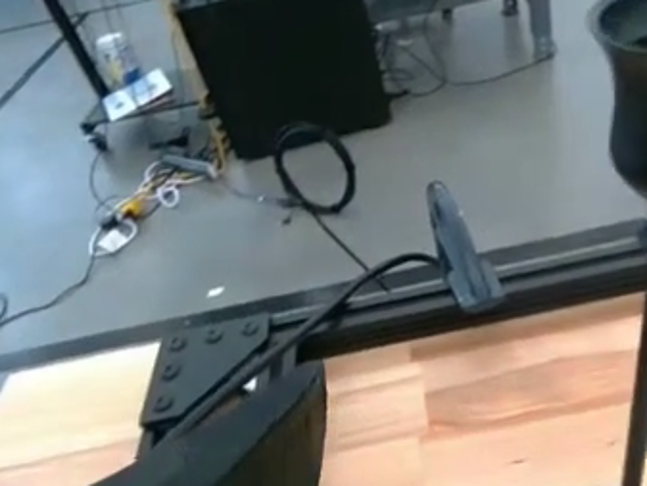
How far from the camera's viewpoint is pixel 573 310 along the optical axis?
0.317m

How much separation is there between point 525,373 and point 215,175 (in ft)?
7.194

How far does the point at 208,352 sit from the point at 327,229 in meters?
1.606

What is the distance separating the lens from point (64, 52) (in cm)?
412.4

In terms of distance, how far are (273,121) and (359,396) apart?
82.52 inches

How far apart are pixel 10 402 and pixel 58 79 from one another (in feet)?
12.228

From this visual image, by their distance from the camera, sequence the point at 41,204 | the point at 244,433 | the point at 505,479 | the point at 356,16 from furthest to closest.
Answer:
the point at 41,204 → the point at 356,16 → the point at 505,479 → the point at 244,433

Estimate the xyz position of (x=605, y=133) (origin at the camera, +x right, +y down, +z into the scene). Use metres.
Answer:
(0.926, -0.364, 1.944)

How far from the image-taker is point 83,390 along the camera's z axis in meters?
0.373

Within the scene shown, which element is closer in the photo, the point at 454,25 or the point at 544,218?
the point at 544,218

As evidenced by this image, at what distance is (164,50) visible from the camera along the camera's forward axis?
10.250ft

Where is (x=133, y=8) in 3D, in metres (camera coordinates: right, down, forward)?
(-0.966, -1.220, 3.572)

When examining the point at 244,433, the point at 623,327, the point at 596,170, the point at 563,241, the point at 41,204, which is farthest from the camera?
the point at 41,204

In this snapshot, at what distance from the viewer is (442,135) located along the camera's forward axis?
86.61 inches

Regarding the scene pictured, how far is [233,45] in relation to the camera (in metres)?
2.199

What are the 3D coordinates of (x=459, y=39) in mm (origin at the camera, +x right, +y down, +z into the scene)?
(620, -915, 2802)

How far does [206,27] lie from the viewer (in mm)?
2168

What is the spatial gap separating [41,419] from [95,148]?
2.692 meters

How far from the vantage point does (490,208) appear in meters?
1.796

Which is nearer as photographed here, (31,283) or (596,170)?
(596,170)

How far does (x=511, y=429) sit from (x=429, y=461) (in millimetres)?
41

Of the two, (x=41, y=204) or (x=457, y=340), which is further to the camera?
(x=41, y=204)

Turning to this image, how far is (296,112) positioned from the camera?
7.625ft
